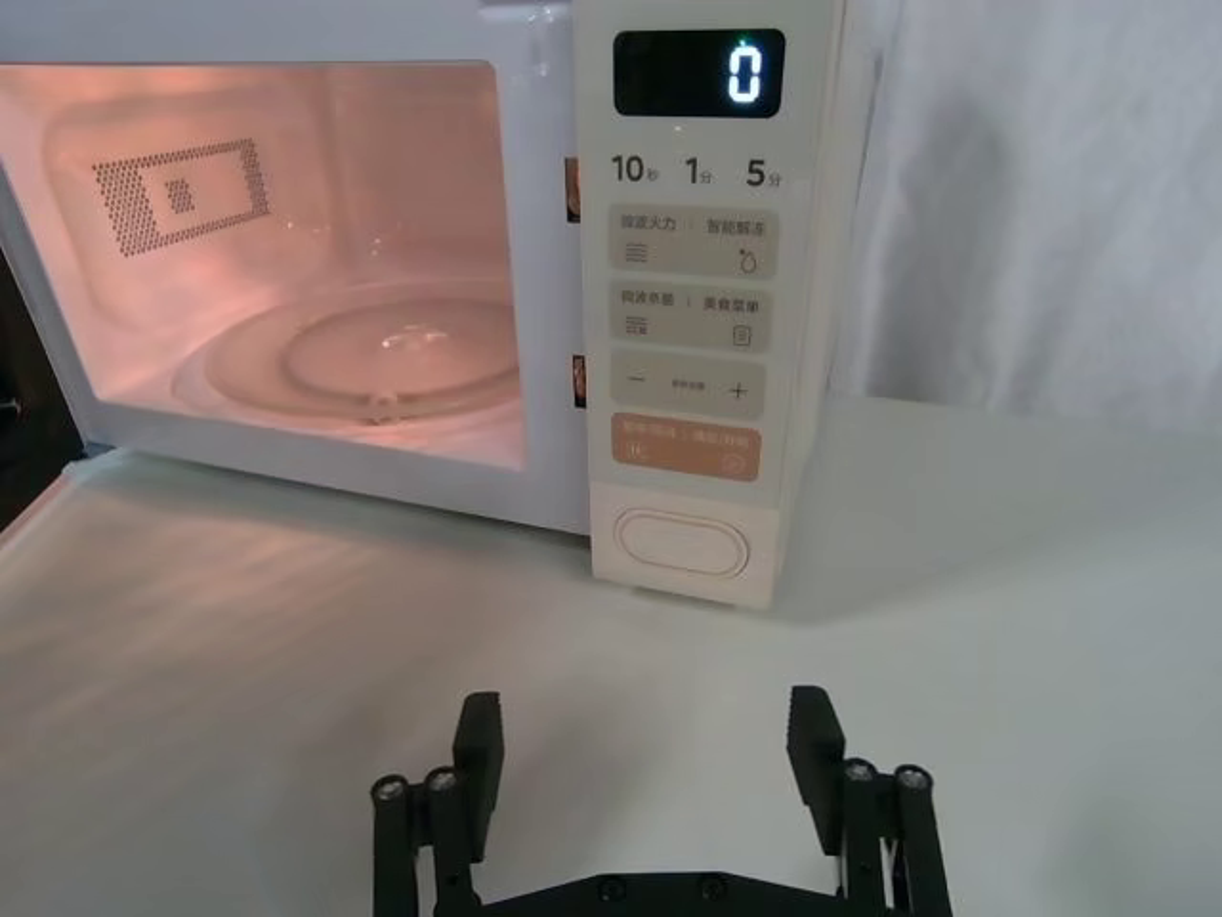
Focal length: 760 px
[request] length the oval cream button please
In centimetres, please. Tell me briefly.
[reply] Probably 5.6 centimeters.
[request] What is the depth value of the oval cream button in centimetres? Tell me briefly.
[reply] It's 31.7 centimeters away.
[request] The oval cream button near (678, 543) and the display near (726, 71): distance in centimetres? Tell me briefly.
[reply] Somewhere around 17.7 centimeters.
